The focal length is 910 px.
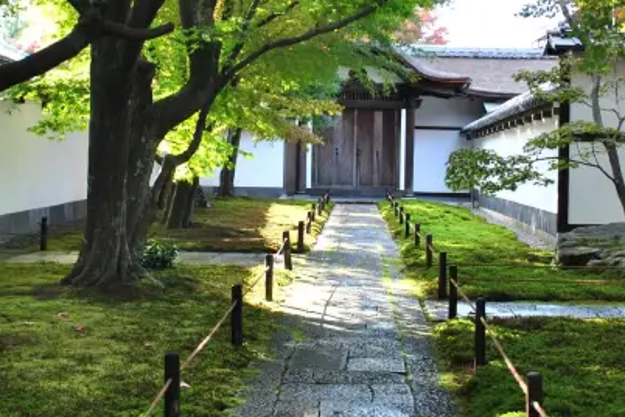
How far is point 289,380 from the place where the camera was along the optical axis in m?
8.02

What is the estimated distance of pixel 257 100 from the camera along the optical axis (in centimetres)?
1818

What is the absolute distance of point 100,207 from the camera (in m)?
11.9

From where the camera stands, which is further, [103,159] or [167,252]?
[167,252]

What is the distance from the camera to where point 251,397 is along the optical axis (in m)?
7.43

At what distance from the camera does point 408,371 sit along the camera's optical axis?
27.6 ft

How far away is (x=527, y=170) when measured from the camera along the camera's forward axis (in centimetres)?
1545

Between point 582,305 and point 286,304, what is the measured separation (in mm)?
3734

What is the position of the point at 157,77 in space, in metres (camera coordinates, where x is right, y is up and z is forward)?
(-2.67, 2.28, 15.79)

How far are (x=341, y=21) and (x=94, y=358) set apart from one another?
7.36 metres

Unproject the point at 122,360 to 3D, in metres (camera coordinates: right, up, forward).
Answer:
(-1.68, -1.33, 8.25)

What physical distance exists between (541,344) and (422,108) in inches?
1094

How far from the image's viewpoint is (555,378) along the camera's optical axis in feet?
24.6

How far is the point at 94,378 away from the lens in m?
7.52

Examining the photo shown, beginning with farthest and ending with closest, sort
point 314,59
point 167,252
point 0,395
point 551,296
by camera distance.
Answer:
point 314,59, point 167,252, point 551,296, point 0,395

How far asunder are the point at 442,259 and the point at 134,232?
433 centimetres

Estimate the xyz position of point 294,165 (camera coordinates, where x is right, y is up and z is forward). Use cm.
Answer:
(-69, 169, 3579)

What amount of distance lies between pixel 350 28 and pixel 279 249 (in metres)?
4.17

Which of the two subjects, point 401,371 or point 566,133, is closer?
point 401,371

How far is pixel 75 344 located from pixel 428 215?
60.0 ft

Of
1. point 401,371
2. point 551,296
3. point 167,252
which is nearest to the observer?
point 401,371

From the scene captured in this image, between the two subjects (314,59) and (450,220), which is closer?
(314,59)

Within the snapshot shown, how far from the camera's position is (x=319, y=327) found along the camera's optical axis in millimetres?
10460
